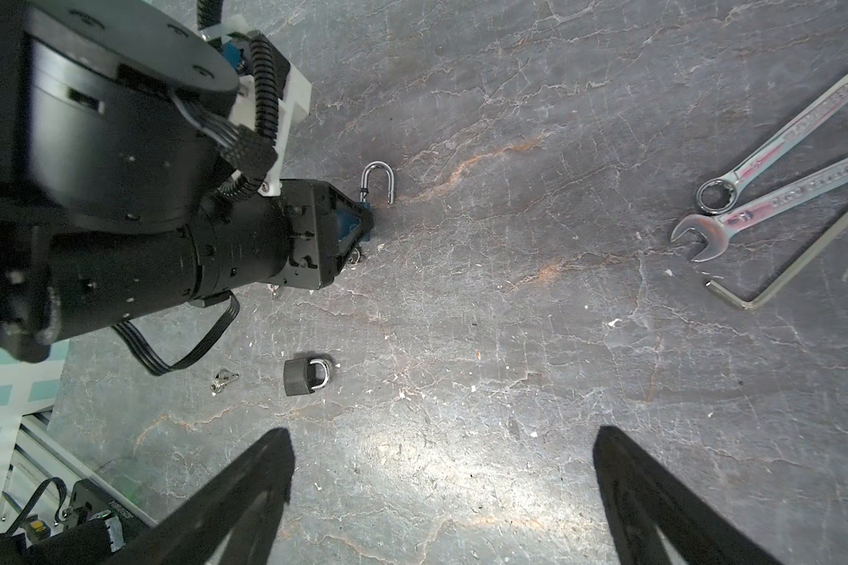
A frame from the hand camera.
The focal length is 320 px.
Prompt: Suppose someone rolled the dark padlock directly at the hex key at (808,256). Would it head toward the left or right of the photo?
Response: right

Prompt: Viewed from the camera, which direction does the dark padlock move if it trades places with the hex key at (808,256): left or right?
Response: right

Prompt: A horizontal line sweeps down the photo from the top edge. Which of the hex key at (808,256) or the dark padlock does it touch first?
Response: the hex key

